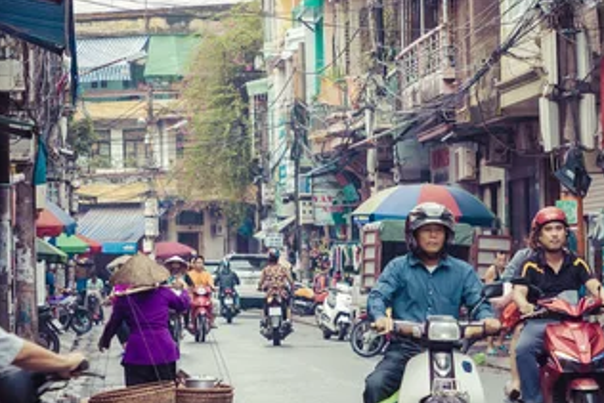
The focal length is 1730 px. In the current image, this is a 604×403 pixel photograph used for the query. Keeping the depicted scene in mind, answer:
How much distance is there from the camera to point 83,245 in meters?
48.6

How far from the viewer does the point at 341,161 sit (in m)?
51.9

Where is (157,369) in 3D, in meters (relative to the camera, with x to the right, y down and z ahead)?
(-1.07, 1.25, 12.88)

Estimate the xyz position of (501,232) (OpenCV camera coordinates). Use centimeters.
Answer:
(407, 62, 3522)

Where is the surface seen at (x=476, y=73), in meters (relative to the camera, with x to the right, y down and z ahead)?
(3.22, -2.36, 31.87)

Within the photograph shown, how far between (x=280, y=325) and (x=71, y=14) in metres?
17.9

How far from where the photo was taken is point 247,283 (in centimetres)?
4988

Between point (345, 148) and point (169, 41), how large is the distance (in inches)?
1172

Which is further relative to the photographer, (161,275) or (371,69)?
(371,69)

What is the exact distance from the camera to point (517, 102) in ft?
99.2

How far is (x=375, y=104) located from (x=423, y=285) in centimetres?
3309

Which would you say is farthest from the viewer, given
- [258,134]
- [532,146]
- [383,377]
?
[258,134]

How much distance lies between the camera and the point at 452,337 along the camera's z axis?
29.7 feet

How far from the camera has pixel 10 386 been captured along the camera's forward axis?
6.18 m

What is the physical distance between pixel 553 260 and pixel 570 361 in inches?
32.0

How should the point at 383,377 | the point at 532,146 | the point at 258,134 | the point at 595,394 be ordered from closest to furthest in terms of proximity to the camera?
the point at 383,377 < the point at 595,394 < the point at 532,146 < the point at 258,134

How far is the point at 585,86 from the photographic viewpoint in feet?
87.3

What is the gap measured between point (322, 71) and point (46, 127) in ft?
74.8

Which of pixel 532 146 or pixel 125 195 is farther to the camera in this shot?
pixel 125 195

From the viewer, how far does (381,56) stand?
44.4 metres

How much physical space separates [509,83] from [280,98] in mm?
35950

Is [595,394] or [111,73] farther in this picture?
[111,73]

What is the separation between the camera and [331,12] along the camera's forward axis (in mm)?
53836
